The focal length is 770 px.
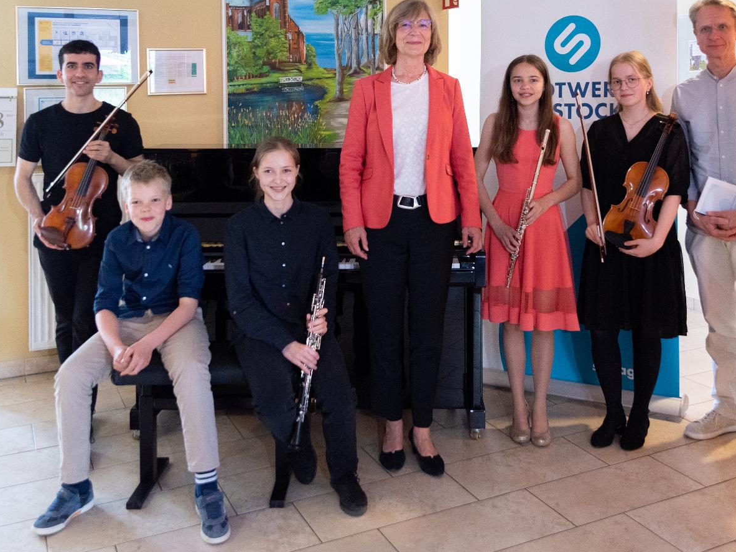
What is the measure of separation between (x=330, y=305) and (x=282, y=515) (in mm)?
654

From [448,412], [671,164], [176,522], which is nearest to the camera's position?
[176,522]

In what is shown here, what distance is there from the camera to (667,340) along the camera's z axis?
3151 millimetres

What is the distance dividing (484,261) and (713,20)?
3.59ft

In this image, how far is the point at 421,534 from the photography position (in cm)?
217

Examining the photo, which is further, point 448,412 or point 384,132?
point 448,412

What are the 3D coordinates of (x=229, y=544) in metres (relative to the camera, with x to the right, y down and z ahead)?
(-0.39, 0.74, 2.11)

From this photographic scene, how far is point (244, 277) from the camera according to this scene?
2.37 metres

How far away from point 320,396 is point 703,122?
1636mm

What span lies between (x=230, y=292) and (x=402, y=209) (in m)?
0.61

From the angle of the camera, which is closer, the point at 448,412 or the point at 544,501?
the point at 544,501

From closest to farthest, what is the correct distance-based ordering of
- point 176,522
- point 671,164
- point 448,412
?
point 176,522, point 671,164, point 448,412

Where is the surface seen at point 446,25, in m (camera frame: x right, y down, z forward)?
(0.38, -1.23, 3.77)

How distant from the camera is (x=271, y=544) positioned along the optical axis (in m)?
2.11

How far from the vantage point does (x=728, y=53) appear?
8.76 ft

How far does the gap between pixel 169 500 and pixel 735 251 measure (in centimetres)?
208

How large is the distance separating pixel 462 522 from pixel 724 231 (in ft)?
4.44

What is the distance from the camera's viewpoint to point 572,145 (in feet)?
9.18

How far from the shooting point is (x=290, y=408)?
2.30 meters

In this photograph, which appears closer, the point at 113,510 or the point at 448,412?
the point at 113,510

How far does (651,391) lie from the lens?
2.81 meters

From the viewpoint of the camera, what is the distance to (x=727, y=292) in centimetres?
280

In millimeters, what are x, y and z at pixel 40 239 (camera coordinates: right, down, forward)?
(-1162, -130, 2648)
